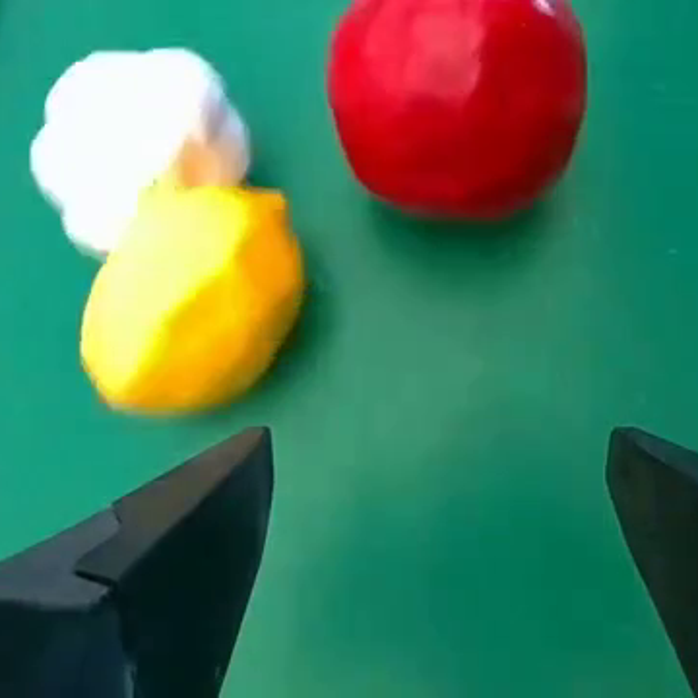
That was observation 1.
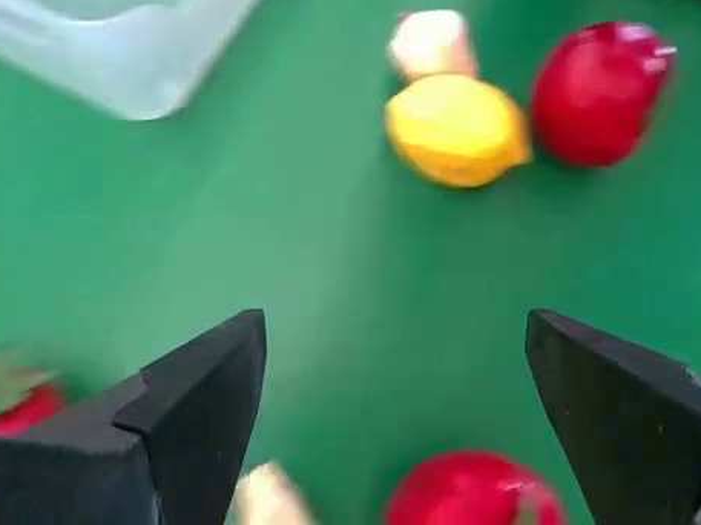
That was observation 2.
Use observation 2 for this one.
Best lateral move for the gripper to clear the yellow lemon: left.
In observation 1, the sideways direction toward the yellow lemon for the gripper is left.
